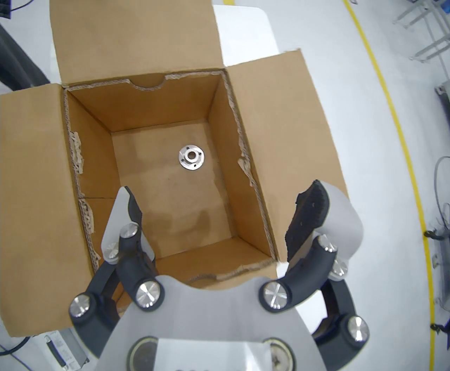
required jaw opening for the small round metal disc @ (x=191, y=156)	6 cm
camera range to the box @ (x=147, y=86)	25 cm
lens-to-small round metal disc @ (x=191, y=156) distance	38 cm
